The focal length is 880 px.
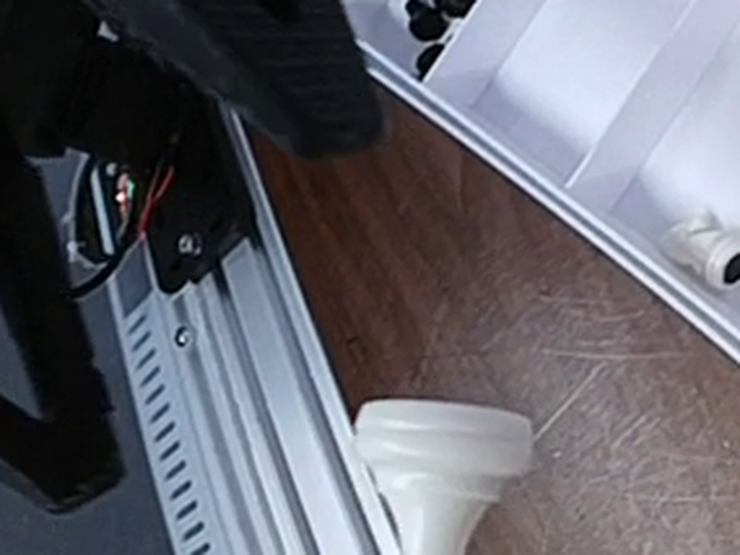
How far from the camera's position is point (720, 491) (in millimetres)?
259

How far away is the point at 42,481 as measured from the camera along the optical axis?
0.405ft

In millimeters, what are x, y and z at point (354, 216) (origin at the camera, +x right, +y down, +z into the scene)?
(-7, -27, 385)

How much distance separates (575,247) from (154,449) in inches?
9.68

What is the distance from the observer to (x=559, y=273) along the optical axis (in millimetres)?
313

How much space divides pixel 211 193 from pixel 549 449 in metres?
0.219

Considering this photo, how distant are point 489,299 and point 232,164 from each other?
0.552 feet

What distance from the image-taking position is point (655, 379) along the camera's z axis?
0.281 m

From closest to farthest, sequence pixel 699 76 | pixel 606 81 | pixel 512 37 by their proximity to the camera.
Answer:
pixel 699 76
pixel 606 81
pixel 512 37

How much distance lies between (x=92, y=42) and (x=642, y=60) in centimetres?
27.3

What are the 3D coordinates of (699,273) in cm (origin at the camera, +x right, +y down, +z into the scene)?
(10.5, 0.0, 26.8)

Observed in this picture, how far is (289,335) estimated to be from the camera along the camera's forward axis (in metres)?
0.396

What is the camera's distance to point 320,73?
0.290ft

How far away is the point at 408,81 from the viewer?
1.075ft

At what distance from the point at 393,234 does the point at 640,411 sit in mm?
133

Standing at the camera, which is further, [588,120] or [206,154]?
[206,154]

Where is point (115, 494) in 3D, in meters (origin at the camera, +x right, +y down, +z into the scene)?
(-0.137, 0.119, 0.457)

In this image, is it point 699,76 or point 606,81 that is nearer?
point 699,76

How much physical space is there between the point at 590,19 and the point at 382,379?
16.4 cm

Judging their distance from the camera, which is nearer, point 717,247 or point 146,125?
point 717,247

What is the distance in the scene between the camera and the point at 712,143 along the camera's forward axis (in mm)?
277

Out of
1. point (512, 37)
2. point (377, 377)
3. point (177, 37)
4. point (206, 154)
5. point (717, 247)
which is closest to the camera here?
point (177, 37)

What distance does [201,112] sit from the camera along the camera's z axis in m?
0.454
